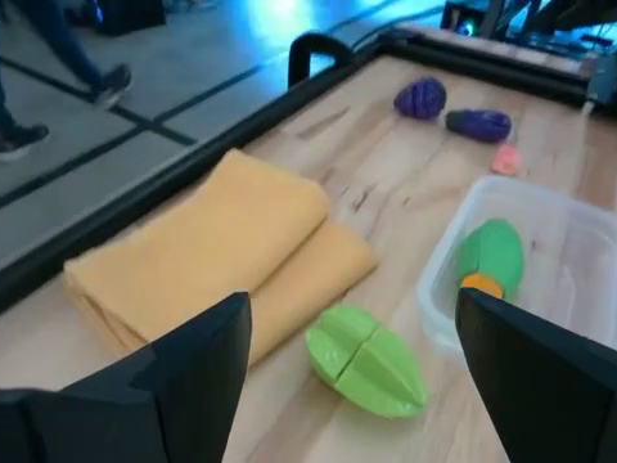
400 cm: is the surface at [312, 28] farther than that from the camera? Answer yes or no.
No.
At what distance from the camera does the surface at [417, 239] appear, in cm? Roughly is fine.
36 cm.
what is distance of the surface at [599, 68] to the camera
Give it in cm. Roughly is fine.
61 cm.
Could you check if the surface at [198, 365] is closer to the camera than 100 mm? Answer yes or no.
Yes.
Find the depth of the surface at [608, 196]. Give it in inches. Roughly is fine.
16 in.
